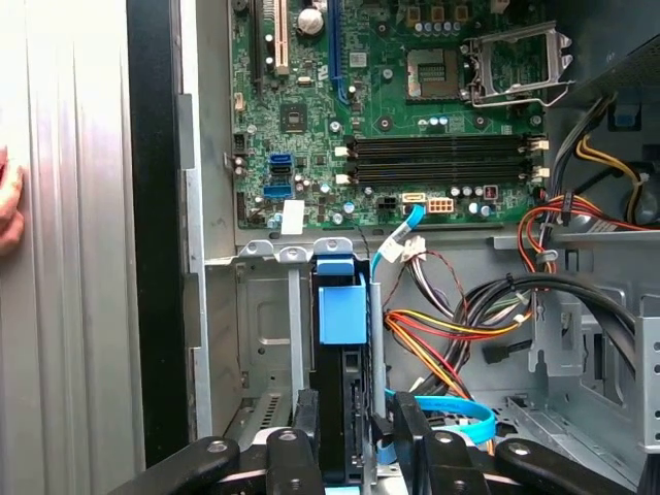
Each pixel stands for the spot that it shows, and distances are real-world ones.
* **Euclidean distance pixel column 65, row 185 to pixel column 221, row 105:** 16.0 cm
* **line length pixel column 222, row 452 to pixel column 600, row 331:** 33.1 cm
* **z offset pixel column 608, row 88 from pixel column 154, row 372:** 12.2 cm
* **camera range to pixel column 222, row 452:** 10.3 cm
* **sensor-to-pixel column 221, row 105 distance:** 30.0 cm
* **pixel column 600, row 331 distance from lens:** 32.5 cm
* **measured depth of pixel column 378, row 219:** 32.3 cm
